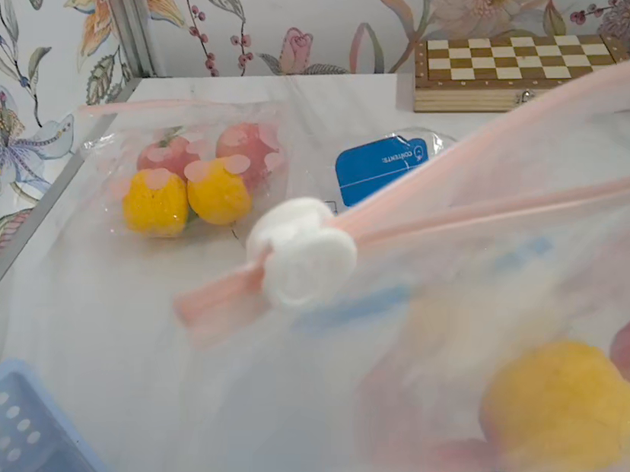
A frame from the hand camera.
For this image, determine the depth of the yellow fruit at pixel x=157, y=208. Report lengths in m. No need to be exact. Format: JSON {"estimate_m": 0.47}
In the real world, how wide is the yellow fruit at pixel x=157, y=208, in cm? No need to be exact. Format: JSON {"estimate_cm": 6}
